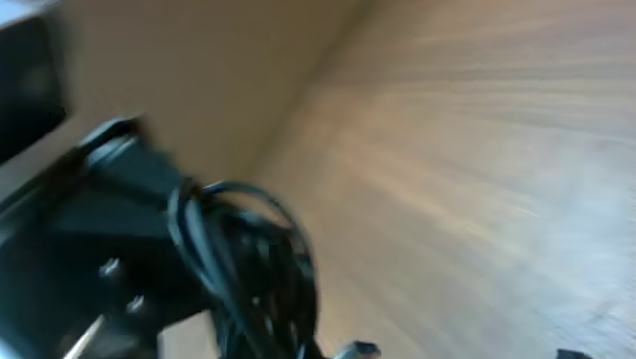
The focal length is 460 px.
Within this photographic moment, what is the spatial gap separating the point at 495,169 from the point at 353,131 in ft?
0.887

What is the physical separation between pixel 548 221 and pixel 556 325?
6.9cm

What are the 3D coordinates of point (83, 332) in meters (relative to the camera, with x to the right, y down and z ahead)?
(-0.086, 0.057, 0.171)

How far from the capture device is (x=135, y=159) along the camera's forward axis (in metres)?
0.181

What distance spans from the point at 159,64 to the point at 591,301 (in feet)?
2.517

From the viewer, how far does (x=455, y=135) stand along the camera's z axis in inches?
16.15

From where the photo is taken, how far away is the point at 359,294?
1.310ft

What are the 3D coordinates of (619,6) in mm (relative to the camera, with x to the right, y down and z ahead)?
(226, -130, 328)

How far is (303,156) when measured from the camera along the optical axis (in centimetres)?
69.1

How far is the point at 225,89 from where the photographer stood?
85.2 centimetres

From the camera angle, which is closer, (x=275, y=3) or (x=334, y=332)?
(x=334, y=332)

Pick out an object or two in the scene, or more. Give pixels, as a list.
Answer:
- small silver plug (356, 358)

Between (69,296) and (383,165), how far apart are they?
363mm

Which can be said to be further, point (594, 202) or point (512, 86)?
point (512, 86)

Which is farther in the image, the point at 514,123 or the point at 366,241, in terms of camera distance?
the point at 366,241

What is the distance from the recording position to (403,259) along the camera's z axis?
0.378 metres

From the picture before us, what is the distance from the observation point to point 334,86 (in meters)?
0.747

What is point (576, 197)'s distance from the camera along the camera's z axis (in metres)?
0.273
